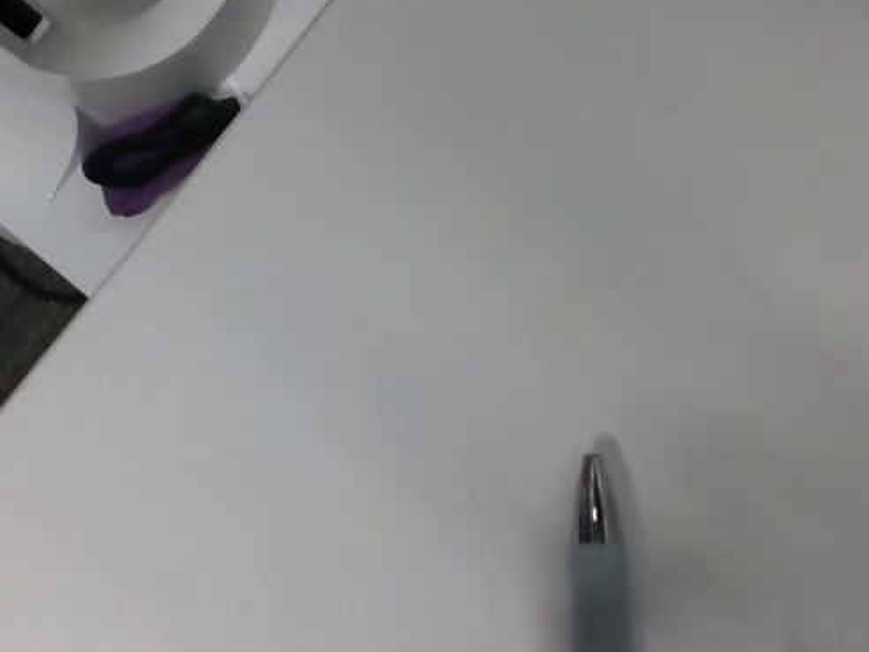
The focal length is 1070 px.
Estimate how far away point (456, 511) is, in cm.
21.2
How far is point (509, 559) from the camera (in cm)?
21.0
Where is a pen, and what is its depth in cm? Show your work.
Pixel: (601, 561)
Endpoints: (568, 557), (628, 554)
Size in pixels = √((628 - 568)² + (557 - 554)²) = 60 px
Physical size ≈ 1.2 cm
Distance from the camera = focal length × physical size / size in pixels = 1070 × 1.2 / 60 = 21.4 cm
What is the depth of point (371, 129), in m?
0.226
